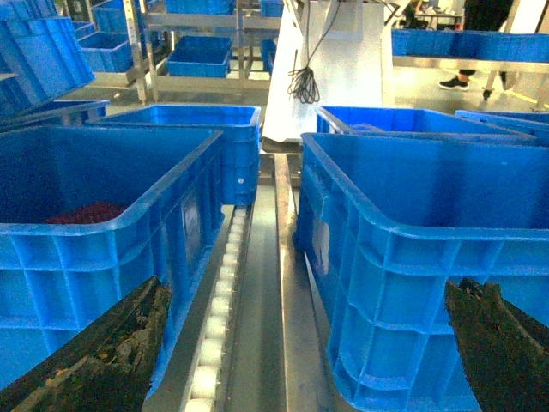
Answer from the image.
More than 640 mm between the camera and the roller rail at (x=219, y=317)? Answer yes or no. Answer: No
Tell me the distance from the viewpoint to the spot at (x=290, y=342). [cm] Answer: 33.9 cm
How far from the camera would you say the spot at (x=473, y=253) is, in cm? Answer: 21.3 cm
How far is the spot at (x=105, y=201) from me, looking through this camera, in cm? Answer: 65.2 cm
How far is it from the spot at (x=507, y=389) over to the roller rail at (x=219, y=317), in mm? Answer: 367 mm
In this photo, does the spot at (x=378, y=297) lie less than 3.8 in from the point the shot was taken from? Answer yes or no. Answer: No
